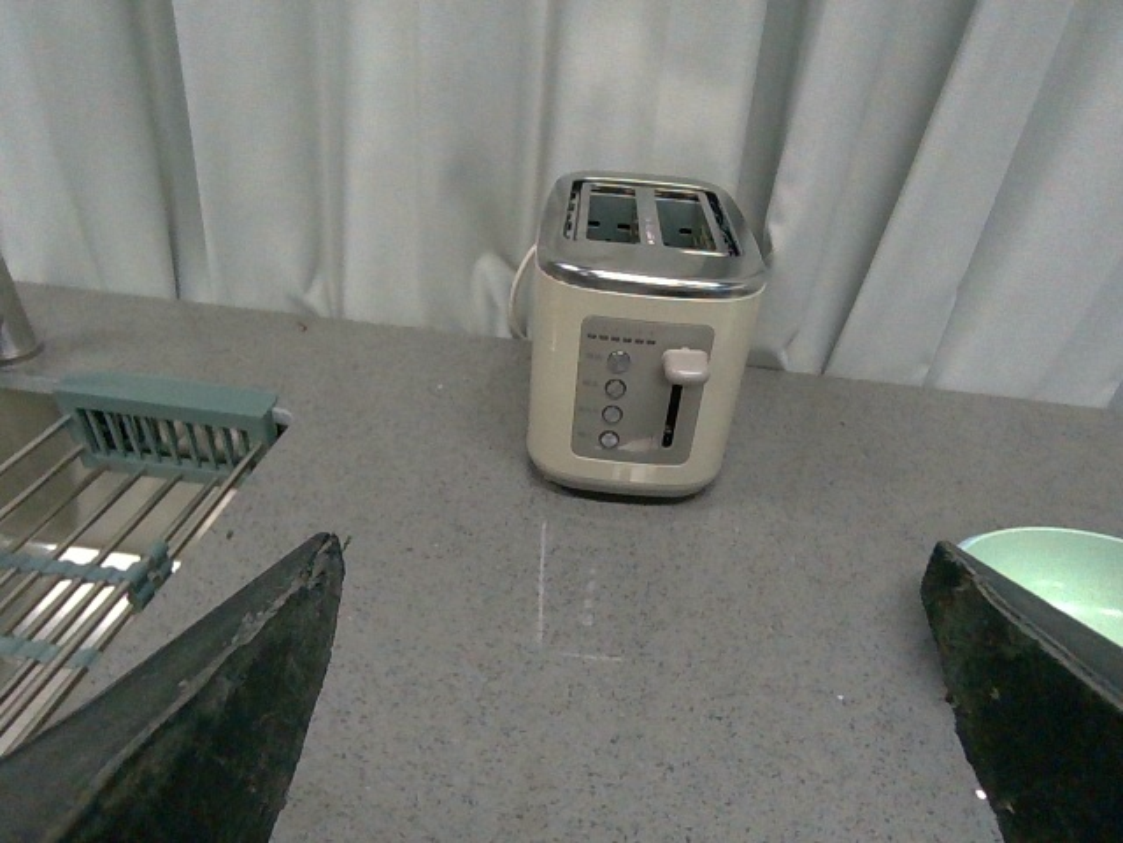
1. To get the dish rack at column 111, row 499 out of the picture by the longest sideways route, do I slide it left or right?
right
2. With columns numbered from the left edge, is the column shift that would bring the dish rack at column 111, row 499 to the centre positive or negative?
positive
3. If you faced the camera, which of your ears, left or right, would be farther from the green bowl at column 1071, row 569?
right
